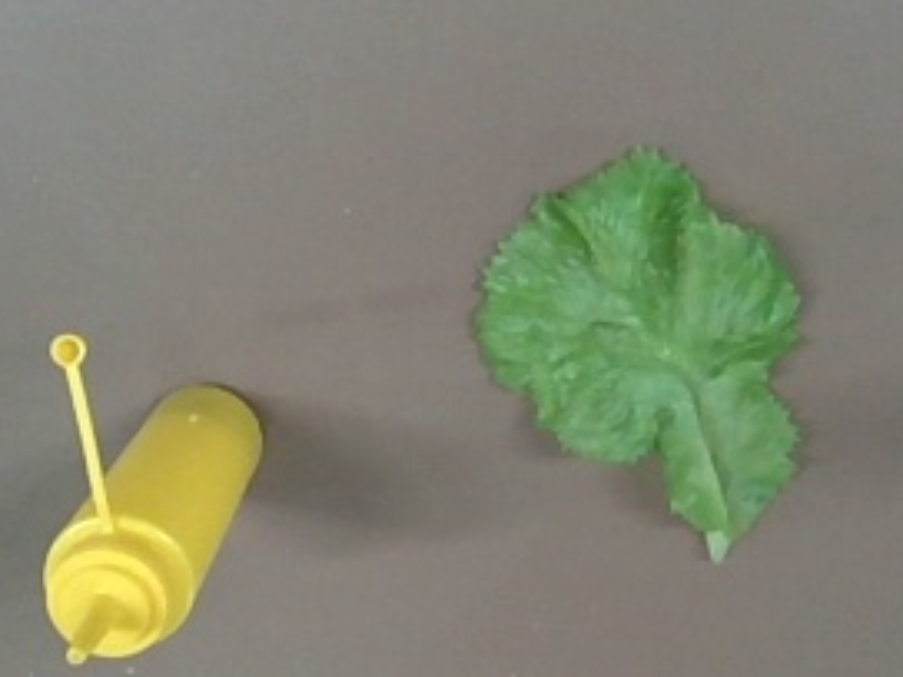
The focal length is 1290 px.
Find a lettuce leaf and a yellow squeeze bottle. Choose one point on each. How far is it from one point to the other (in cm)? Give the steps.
Lettuce leaf: at (642, 313), depth ≈ 50.2 cm
Yellow squeeze bottle: at (134, 559), depth ≈ 39.2 cm
Difference across the image ≈ 18.6 cm
Depth difference = 50.2 - 39.2 = 11.0 cm
Distance = sqrt(difference across the image^2 + depth difference^2) = sqrt(18.6^2 + 11.0^2) = 21.6 cm
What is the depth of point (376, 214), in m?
0.504
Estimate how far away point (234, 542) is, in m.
0.553
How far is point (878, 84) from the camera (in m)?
0.483
